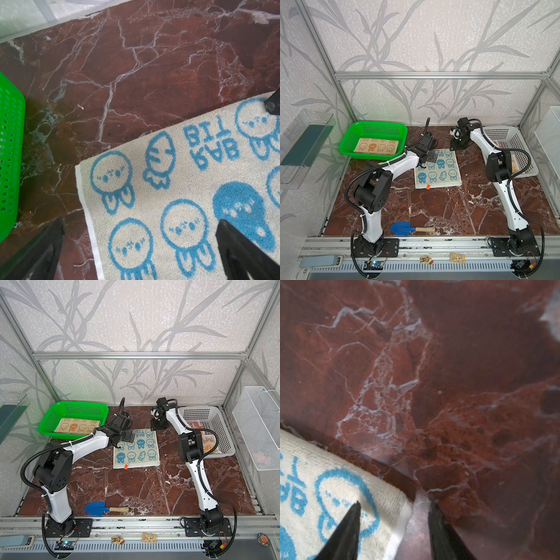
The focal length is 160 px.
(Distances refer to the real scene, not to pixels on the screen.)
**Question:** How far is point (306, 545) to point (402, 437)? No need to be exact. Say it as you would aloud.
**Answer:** eleven centimetres

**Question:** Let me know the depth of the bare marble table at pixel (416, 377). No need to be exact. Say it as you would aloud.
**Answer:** nine centimetres

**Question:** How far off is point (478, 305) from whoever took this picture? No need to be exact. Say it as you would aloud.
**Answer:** eight centimetres

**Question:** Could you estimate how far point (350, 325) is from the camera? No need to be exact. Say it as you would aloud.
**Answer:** nine centimetres

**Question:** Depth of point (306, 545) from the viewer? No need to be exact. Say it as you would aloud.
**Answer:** eleven centimetres

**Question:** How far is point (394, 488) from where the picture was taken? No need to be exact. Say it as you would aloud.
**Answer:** ten centimetres

